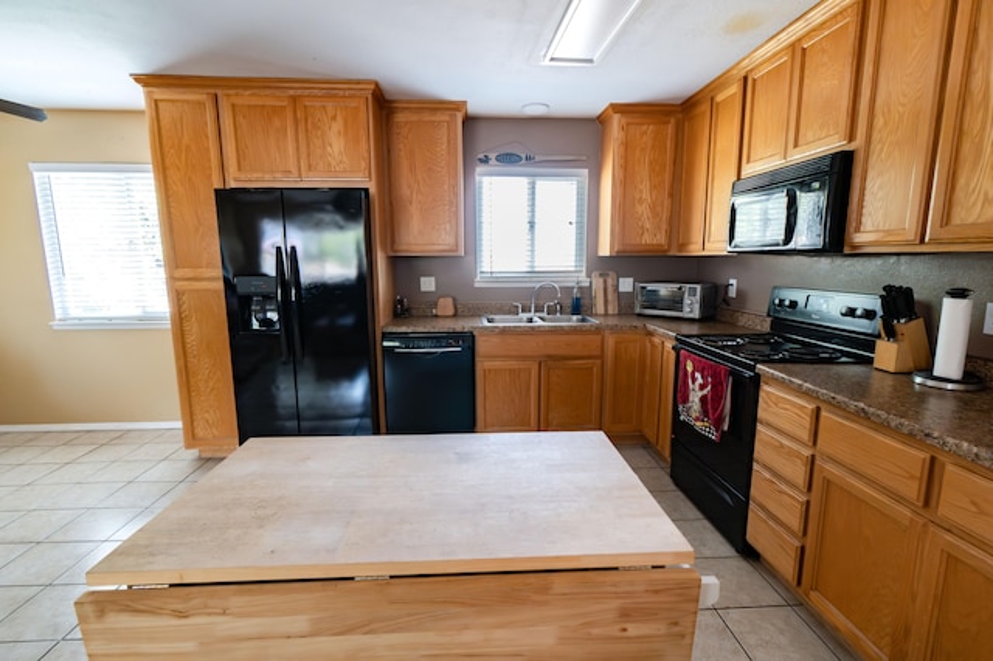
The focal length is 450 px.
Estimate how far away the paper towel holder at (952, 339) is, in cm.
156.6
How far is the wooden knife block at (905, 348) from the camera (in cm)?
174.7
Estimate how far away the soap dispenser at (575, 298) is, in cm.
368.2
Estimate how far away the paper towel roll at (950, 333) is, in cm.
156.0
